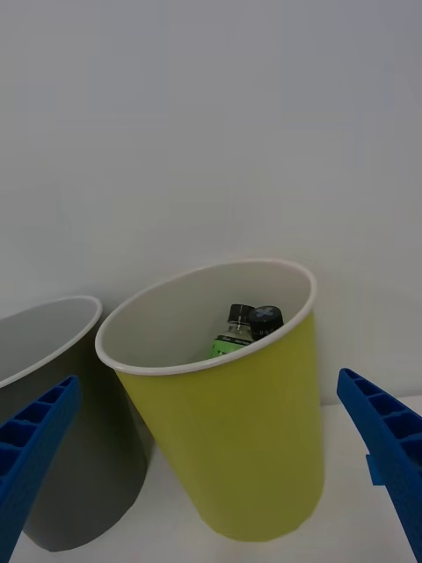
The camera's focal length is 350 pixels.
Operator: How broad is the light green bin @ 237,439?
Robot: 6.4 inches
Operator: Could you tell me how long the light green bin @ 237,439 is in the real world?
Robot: 11.0 inches
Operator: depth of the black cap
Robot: 12.0 inches
